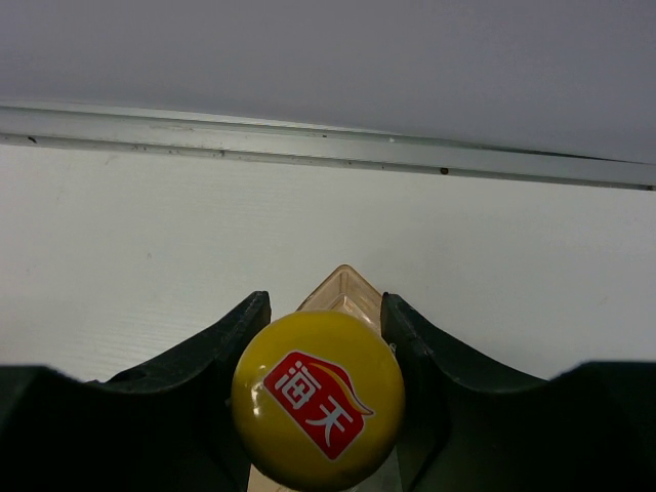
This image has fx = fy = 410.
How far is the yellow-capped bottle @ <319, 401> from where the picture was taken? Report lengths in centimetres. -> The camera is 7.4 centimetres from the yellow-capped bottle @ <319, 401>.
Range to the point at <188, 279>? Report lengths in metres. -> It's about 0.317 metres away.
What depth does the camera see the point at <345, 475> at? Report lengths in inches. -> Around 2.9 inches.
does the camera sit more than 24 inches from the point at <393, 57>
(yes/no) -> No.
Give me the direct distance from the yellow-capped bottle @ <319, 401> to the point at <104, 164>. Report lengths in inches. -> That's roughly 13.8 inches.
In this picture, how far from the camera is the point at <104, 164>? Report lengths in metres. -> That's 0.350 metres.
